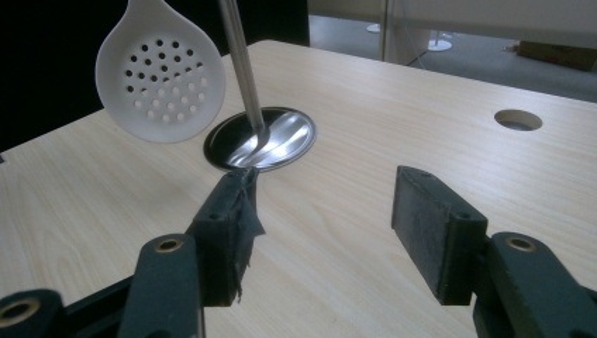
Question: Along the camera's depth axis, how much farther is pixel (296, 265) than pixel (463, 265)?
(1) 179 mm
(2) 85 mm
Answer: (1) 179 mm

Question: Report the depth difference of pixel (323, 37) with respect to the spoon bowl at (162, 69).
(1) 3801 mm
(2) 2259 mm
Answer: (2) 2259 mm

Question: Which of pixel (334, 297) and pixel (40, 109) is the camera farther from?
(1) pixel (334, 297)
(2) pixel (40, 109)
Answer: (2) pixel (40, 109)

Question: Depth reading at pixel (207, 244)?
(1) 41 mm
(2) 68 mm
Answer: (2) 68 mm

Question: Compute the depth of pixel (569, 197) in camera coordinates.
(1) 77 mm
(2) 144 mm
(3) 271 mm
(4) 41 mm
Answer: (3) 271 mm

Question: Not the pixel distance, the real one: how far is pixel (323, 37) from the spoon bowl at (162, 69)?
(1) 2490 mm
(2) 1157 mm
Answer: (1) 2490 mm

